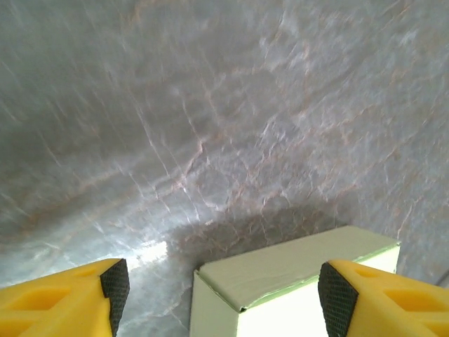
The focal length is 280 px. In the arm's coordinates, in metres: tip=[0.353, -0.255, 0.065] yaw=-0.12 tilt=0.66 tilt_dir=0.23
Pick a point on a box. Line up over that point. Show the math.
Box: pixel (259, 293)
Where the gripper would land: (162, 221)
Gap right in the image: about 0.030 m
Gap up in the image: about -0.032 m
Image right, in the arm's axes = (cos(yaw), sin(yaw)) = (cos(-0.12), sin(-0.12)) = (0.993, -0.120)
Image up, in the arm's axes = (-sin(yaw), cos(yaw)) = (0.120, 0.993)
Move = gap right * image right + gap up * image up = 0.030 * (0.993, -0.120) + (-0.032) * (0.120, 0.993) = (0.026, -0.035) m
New position = tip + move = (0.353, -0.255) + (0.026, -0.035) = (0.379, -0.290) m
Length of the move = sqrt(0.026^2 + (-0.035)^2) = 0.044 m
Lined up already (within 0.02 m)? 0.044 >= 0.02, so no
